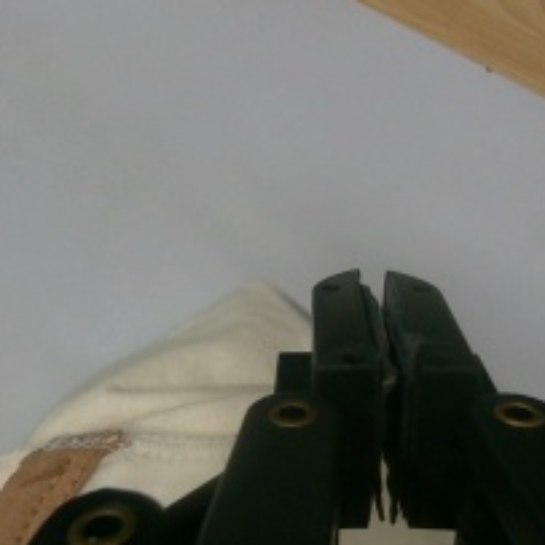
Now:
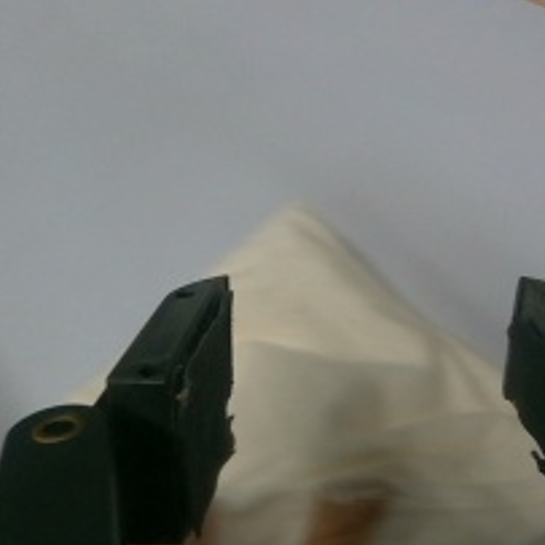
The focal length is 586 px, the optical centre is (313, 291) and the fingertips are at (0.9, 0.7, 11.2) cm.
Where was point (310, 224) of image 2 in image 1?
[265, 296]
